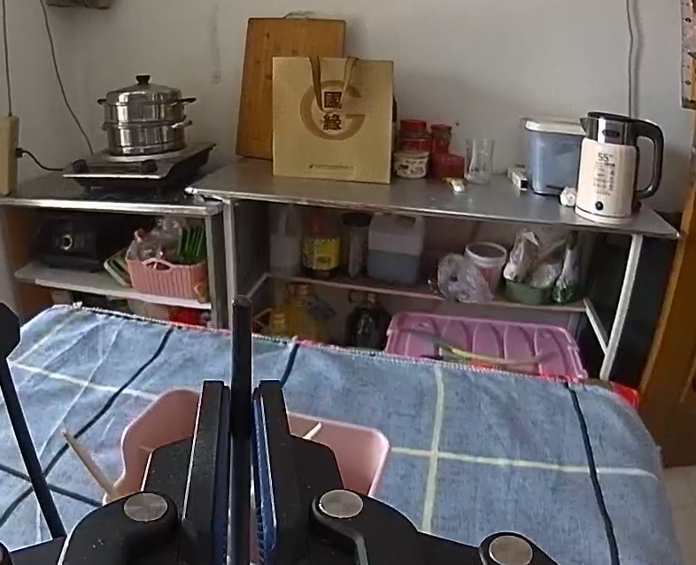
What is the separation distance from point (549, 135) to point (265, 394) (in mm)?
1383

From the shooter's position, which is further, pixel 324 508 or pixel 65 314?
pixel 65 314

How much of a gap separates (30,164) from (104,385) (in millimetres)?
1249

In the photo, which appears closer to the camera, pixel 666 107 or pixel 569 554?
pixel 569 554

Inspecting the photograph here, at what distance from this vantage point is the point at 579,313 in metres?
1.525

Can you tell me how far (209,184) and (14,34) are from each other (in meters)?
0.796

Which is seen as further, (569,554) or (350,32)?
(350,32)

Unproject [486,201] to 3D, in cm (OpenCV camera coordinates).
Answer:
(34.1, -19.1, 129.0)

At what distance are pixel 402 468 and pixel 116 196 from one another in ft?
3.652

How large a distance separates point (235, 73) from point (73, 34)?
0.593 meters

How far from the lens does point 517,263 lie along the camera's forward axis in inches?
58.91

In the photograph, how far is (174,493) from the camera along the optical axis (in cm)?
8.2

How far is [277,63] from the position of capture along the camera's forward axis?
4.229 feet

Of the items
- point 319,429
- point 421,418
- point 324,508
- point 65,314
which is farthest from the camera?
point 65,314

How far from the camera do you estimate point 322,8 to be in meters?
1.482

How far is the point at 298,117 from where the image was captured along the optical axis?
1.343 m

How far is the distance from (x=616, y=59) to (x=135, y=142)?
1428 millimetres

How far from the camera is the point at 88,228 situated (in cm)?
147.4

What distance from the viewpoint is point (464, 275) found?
5.026ft

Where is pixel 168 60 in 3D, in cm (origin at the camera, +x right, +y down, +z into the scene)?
(-56.0, -72.4, 159.8)

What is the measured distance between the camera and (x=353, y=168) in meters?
1.388

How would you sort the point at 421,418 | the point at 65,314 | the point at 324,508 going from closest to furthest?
the point at 324,508
the point at 421,418
the point at 65,314

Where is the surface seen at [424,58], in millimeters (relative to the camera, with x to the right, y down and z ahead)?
(245, -644, 1492)
